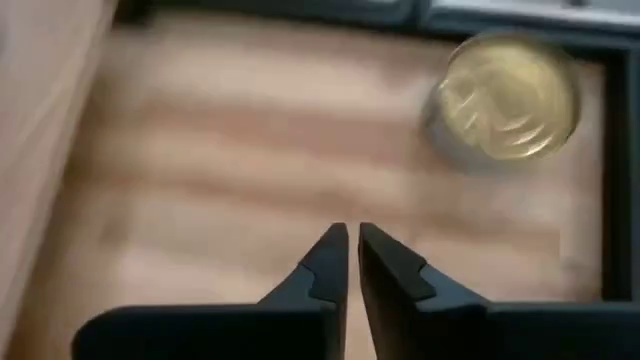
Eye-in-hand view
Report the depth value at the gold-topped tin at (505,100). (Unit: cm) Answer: 20 cm
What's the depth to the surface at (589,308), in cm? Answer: 4 cm
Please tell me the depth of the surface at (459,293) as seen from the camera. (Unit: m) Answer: 0.06 m
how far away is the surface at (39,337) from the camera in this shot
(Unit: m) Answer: 0.21 m
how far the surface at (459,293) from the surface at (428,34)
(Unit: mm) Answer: 221 mm
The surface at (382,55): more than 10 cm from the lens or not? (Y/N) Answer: Y
